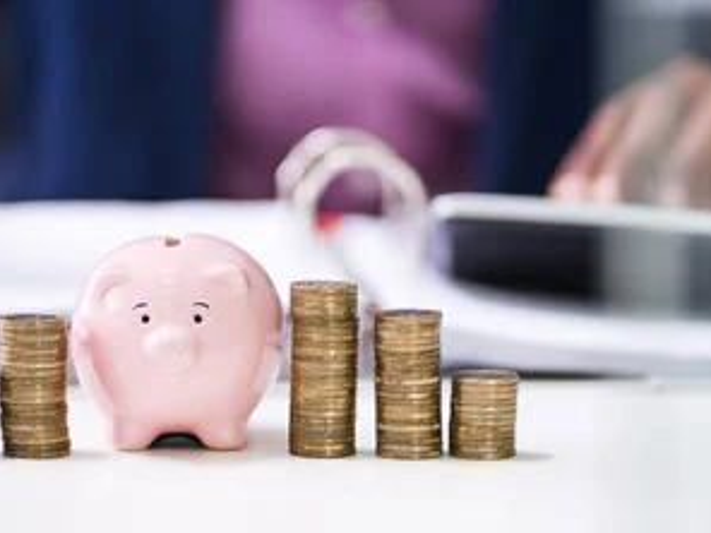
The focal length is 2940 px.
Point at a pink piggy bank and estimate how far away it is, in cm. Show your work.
Pixel: (176, 339)
Edges: (140, 447), (210, 236)
Apparent size = √((210 − 140)² + (447 − 236)²) = 222 px
Physical size ≈ 7.8 cm
Distance = focal length × physical size ÷ apparent size = 2940 × 7.8 ÷ 222 = 103.3 cm
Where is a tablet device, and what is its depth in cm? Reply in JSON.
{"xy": [623, 250], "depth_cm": 131.4}
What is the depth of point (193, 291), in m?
1.023
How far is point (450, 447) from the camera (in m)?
1.045
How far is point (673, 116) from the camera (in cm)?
169.3
